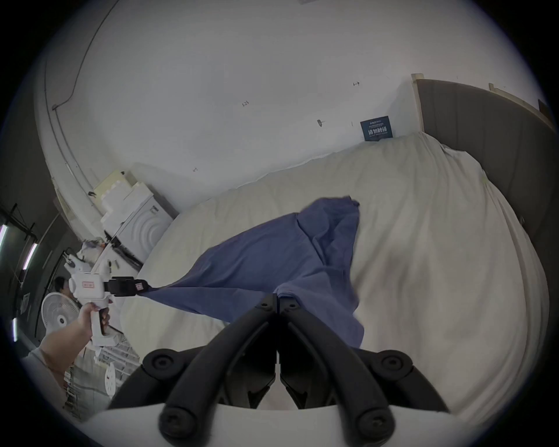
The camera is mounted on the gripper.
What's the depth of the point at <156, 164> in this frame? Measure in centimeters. That's 117.4 cm.
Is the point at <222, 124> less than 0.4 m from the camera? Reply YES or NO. NO
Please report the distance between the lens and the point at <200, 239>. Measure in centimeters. I'd estimate 78.0 cm.
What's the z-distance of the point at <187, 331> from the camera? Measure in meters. Roughly 0.400 m from the viewpoint.
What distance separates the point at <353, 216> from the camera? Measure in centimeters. It's 41.2 cm away.
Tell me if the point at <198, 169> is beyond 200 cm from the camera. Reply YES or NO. NO
